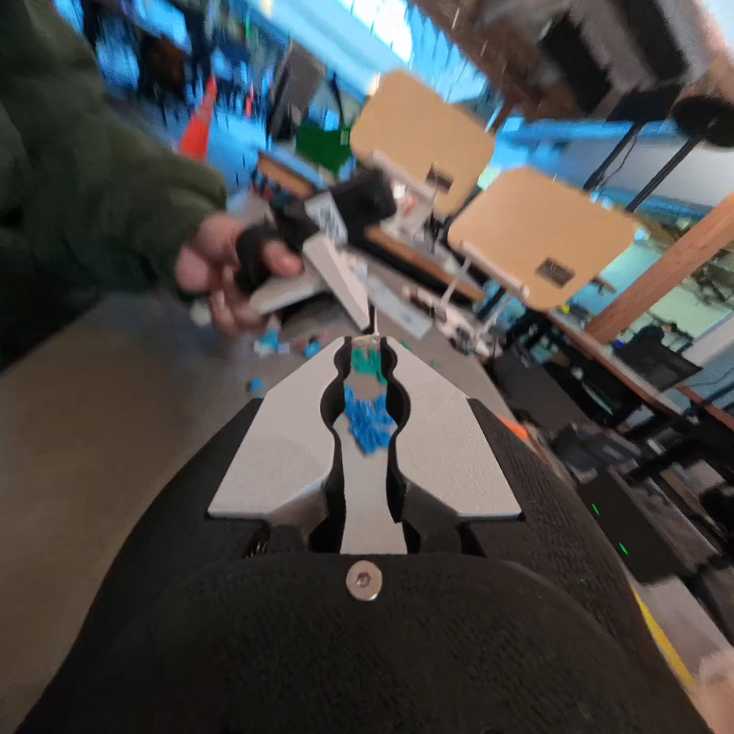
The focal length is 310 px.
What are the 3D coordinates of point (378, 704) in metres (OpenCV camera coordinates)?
(0.001, 0.042, 0.039)

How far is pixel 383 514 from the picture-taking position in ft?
0.818

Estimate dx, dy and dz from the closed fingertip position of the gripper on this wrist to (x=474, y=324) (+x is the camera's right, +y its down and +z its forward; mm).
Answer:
(325, -115, 776)

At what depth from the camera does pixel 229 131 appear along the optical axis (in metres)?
4.498

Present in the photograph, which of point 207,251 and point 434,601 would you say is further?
point 207,251

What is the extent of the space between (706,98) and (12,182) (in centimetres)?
253.9

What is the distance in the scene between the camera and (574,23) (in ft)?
2.270

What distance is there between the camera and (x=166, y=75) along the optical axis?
3.306 meters

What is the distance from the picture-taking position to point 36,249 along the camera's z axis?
9.33 inches

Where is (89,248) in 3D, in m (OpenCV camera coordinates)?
(-0.220, -0.094, 0.244)

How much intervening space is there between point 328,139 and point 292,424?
1.418 meters

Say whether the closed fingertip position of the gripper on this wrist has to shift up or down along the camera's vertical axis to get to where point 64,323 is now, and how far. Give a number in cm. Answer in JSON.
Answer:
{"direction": "up", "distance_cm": 2.0}

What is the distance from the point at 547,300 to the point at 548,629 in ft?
2.351

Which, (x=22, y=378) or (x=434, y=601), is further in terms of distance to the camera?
(x=22, y=378)

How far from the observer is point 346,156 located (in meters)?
1.219

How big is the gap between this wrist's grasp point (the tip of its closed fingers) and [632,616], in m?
0.124

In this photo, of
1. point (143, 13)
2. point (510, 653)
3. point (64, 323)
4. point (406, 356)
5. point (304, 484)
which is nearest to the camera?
point (510, 653)

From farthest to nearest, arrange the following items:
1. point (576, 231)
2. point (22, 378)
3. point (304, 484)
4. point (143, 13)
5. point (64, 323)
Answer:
1. point (143, 13)
2. point (576, 231)
3. point (64, 323)
4. point (22, 378)
5. point (304, 484)

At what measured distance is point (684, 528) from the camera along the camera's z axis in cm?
243.2

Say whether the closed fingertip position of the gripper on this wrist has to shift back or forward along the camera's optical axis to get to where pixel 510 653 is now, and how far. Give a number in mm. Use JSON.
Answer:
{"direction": "back", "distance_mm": 111}

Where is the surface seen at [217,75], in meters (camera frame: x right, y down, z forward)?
(-1.986, -3.874, 4.098)

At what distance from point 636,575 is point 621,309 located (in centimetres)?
286.7

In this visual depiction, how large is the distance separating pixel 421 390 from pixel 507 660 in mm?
65

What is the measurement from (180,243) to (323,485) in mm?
248

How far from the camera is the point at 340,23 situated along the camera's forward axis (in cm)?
452.0

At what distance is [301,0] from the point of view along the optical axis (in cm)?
478.9

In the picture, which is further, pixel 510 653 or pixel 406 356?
pixel 406 356
